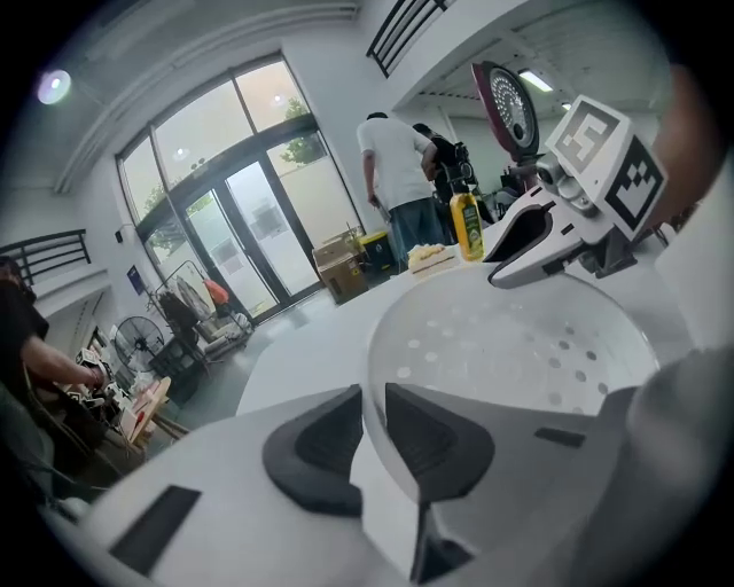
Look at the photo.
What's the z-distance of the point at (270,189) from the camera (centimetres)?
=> 213.6 cm
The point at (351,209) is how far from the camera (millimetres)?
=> 2622 mm
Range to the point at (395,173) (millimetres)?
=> 1098 mm
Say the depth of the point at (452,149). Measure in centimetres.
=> 121.0 cm
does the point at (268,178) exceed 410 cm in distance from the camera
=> no
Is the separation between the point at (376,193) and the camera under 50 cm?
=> no
